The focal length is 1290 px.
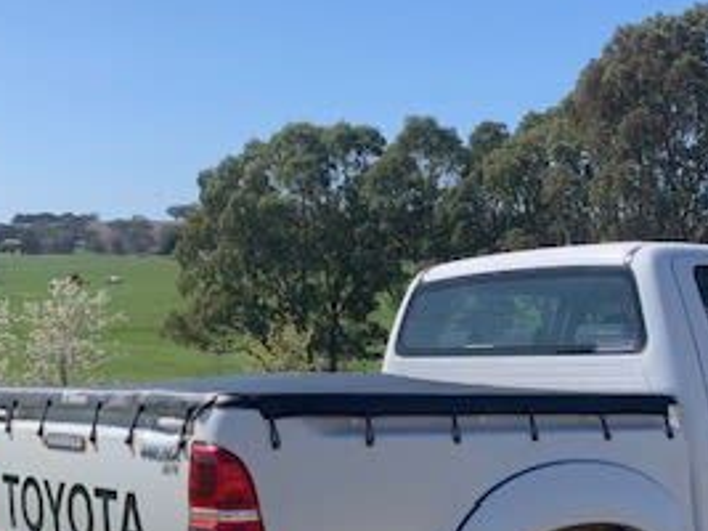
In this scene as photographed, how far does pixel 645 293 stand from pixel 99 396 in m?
1.94

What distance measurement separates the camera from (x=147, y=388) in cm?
383

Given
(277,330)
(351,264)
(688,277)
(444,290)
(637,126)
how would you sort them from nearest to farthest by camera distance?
(688,277)
(444,290)
(277,330)
(637,126)
(351,264)

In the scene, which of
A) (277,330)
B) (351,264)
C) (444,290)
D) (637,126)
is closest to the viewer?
(444,290)

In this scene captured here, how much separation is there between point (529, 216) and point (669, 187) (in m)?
7.12

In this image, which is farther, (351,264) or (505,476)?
(351,264)

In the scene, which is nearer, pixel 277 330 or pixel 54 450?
pixel 54 450

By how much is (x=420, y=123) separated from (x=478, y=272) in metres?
47.1

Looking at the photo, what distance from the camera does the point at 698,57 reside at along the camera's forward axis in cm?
4163

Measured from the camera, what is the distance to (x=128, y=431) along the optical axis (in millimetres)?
3764

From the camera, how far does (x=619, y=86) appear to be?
4224 cm

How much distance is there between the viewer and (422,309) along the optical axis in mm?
5784

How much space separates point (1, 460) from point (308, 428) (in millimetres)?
1564

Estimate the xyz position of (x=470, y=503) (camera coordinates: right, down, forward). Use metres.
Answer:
(0.34, 0.69, 3.67)

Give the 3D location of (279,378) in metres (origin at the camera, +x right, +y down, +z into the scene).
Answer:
(-0.24, 0.37, 4.22)

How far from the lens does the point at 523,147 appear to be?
47.7m

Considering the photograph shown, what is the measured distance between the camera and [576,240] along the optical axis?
43.9 m

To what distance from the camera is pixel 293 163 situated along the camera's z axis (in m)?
52.4

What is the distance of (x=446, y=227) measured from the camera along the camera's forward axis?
49.9 meters

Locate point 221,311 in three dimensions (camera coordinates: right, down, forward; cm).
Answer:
(-519, 187, 5155)

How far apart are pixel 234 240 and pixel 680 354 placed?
47.8 metres

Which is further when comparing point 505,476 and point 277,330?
point 277,330

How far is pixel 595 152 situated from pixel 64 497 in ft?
132
